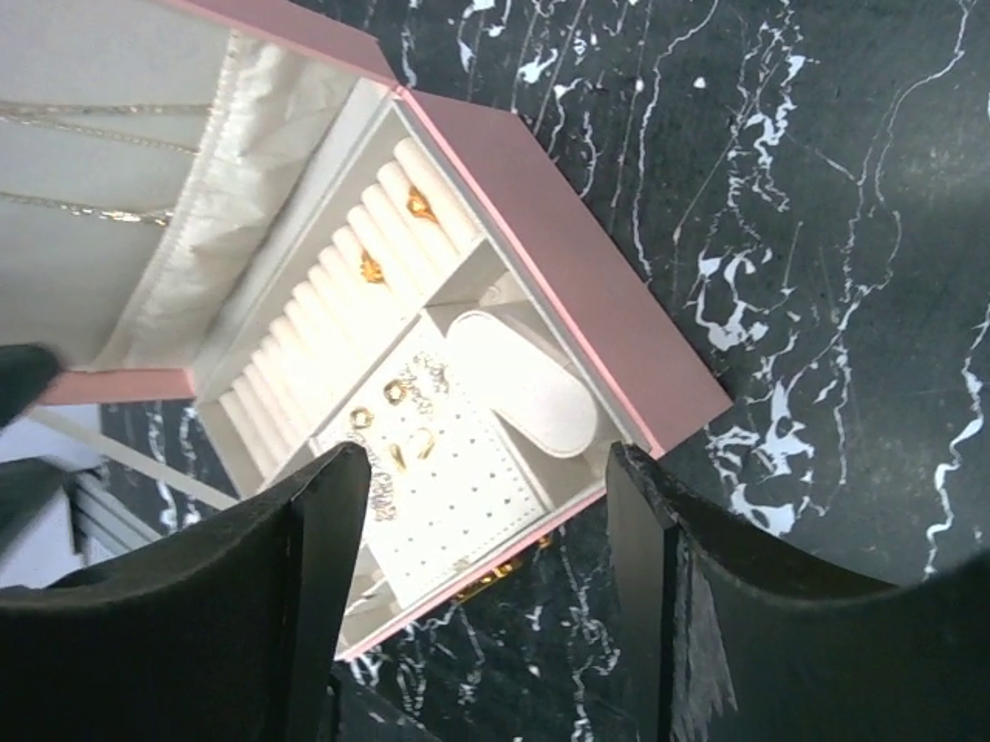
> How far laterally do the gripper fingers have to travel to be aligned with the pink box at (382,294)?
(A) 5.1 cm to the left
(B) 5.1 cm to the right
(A)
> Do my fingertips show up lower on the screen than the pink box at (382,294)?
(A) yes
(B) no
(A)
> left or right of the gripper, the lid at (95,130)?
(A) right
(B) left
(B)
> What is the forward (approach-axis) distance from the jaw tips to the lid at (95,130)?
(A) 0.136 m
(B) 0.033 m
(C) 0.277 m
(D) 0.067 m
(A)
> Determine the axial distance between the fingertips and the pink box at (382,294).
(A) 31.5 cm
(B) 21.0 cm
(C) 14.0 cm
(C)
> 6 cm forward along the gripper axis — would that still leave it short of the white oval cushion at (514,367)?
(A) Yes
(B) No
(A)
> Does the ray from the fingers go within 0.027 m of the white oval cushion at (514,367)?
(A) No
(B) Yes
(A)
